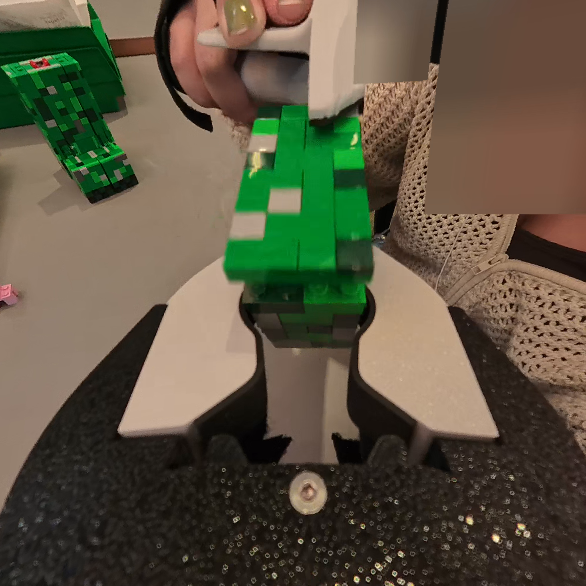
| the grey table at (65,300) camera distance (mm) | 350 |
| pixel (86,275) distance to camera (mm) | 368 |
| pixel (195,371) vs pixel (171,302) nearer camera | pixel (195,371) |
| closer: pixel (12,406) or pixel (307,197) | pixel (307,197) |
